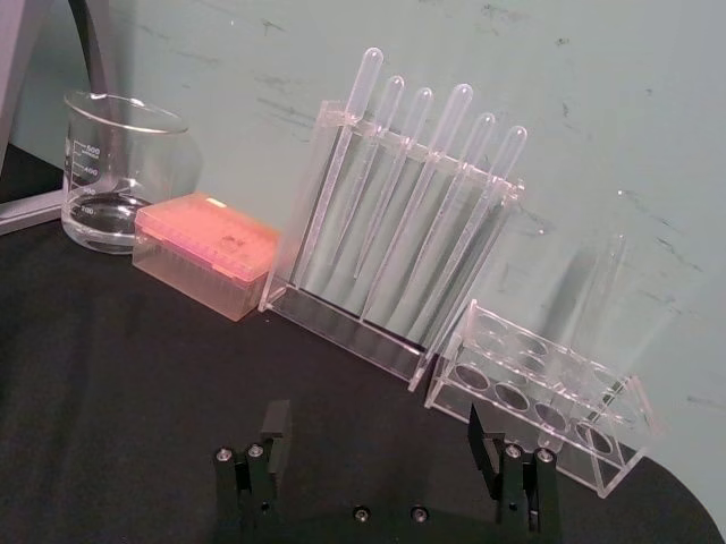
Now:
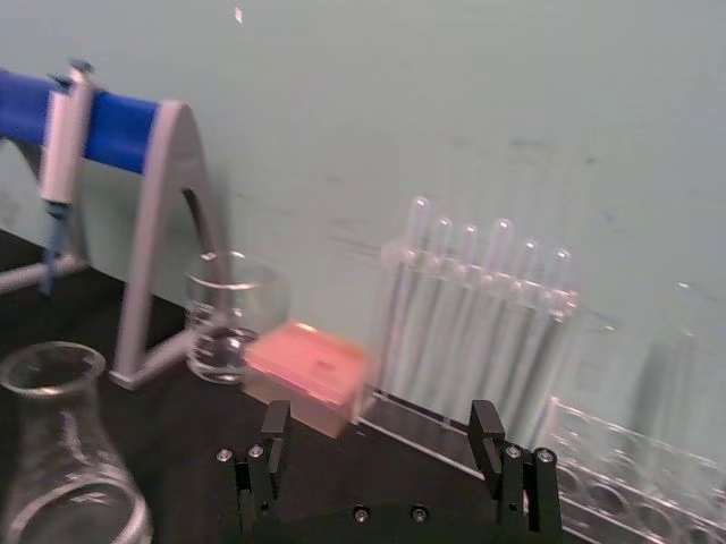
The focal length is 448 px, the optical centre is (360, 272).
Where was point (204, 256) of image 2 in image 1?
[93, 95]
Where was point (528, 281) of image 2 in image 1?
[474, 166]
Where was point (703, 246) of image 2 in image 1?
[650, 151]
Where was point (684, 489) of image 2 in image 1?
[579, 390]
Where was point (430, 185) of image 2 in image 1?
[383, 45]
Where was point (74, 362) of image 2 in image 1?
out of view
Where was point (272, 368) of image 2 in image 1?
[170, 236]
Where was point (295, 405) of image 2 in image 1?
[195, 283]
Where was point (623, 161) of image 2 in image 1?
[595, 45]
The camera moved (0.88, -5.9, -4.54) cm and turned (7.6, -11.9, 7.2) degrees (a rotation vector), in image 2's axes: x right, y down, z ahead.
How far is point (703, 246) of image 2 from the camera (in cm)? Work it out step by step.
Match in image 1: (650, 151)
Lens distortion: small
Without the rotation = (650, 151) rotated by (-7.6, 11.9, -7.2) degrees = (773, 152)
Parallax in y = 152 - 246 = -94 px
Pixels from centre = 152 - 272 = -120 px
Depth = (focal length × move down - pixels from centre × move ahead) / parallax = (448 × (-5.9) - (-120) × (-4.54)) / (-94) = (-2643.2 - 544.8) / (-94) = -3188 / (-94) = 33.9 cm
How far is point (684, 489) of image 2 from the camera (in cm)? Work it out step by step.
Match in image 1: (579, 390)
Lens distortion: small
Without the rotation = (579, 390) rotated by (-7.6, 11.9, -7.2) degrees = (744, 438)
Parallax in x = 744 - 684 = 60 px
Pixels from centre = 744 - 360 = 384 px
Depth = (focal length × move right - pixels from centre × move ahead) / parallax = (448 × 0.88 - 384 × (-4.54)) / 60 = (394.24 - (-1743.36)) / 60 = 2137.6 / 60 = 35.6 cm
